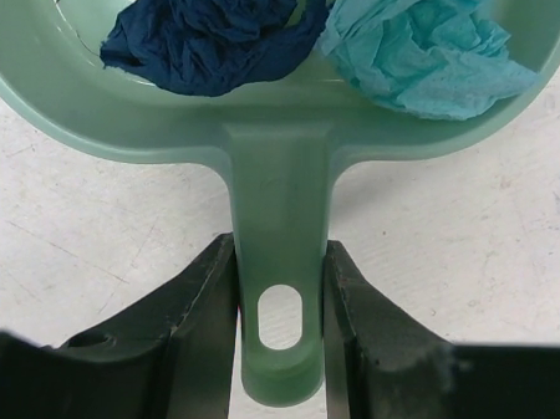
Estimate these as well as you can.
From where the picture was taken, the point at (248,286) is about 13 cm away.
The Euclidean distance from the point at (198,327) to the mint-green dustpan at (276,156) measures 5 cm.
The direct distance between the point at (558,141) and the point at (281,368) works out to 13 cm.
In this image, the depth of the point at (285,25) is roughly 11 cm.
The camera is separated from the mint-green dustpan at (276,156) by 12 cm.
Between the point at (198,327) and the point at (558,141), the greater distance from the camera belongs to the point at (558,141).
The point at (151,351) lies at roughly 7 cm from the camera.
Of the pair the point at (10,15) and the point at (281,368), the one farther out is the point at (281,368).
